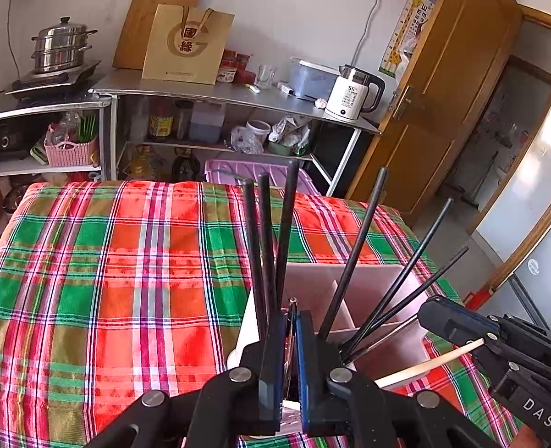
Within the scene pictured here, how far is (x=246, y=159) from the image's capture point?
1.43 m

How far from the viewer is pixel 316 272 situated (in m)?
0.21

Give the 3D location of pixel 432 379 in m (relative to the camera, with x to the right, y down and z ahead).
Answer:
(0.208, 0.205, 0.291)

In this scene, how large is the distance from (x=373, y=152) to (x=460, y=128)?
72.4cm

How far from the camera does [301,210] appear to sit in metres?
0.51

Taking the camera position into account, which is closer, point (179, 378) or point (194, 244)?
point (179, 378)

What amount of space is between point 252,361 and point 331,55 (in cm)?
160.1

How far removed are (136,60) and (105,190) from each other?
39.60 inches

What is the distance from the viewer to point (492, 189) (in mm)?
3029

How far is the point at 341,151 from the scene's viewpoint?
128.7 centimetres

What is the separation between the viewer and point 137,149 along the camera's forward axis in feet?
4.12

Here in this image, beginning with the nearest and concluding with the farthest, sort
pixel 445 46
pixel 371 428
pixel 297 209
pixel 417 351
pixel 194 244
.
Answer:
pixel 371 428 → pixel 417 351 → pixel 194 244 → pixel 297 209 → pixel 445 46

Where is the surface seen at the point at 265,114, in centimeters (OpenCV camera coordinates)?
(-6.1, -59.0, 144.6)

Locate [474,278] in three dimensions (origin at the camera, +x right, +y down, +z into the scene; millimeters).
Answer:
(1637, 418, 1872)

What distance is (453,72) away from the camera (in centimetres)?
108.2

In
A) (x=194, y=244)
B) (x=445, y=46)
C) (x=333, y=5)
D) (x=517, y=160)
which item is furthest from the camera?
(x=517, y=160)

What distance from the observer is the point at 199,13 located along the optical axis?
0.82m

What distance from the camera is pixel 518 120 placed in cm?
242.1

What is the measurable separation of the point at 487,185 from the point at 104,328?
429.1cm

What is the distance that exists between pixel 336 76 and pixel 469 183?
3132 mm

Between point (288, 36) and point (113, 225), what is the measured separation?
1.31 metres

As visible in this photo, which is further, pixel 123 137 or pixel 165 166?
pixel 165 166
